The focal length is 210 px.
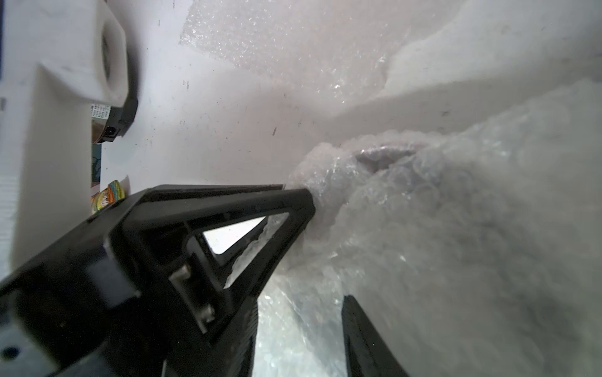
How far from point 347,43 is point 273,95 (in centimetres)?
7.5

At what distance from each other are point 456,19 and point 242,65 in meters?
0.182

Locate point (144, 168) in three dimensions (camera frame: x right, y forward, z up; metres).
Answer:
(-0.244, 0.332, 0.027)

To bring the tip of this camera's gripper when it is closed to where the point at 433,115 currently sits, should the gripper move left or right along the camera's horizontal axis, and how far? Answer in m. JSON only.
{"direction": "right", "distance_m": 0.086}

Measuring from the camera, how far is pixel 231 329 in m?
0.073

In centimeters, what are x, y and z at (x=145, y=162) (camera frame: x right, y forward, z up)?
(-24.1, 33.1, 3.6)

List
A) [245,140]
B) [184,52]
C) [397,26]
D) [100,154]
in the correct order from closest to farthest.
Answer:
1. [397,26]
2. [245,140]
3. [184,52]
4. [100,154]

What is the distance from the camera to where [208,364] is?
0.198 feet

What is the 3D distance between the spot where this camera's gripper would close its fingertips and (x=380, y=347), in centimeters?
3.8

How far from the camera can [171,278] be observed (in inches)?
2.92

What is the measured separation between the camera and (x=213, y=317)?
0.294ft

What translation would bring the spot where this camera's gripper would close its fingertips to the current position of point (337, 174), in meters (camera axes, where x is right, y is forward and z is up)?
(0.019, 0.015, 0.057)

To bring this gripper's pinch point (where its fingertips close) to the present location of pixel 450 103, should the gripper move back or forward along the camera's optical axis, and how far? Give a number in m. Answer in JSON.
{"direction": "forward", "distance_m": 0.036}

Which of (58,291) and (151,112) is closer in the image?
(58,291)

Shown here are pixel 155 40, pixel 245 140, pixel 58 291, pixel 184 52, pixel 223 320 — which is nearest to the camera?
pixel 58 291

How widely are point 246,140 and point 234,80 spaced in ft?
0.211

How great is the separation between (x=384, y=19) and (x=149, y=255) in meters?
0.190

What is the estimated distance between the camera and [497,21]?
120 mm

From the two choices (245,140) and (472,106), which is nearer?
(472,106)

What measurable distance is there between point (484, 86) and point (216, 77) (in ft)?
0.803

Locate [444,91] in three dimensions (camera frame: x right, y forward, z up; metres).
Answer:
(0.092, 0.132, 0.056)

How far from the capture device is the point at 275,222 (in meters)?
0.125

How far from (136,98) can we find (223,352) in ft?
1.346

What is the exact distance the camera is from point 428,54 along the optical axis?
0.449 feet

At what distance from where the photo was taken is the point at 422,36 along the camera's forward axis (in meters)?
0.138

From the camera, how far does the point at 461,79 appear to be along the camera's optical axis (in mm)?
128

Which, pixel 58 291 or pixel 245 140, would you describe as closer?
pixel 58 291
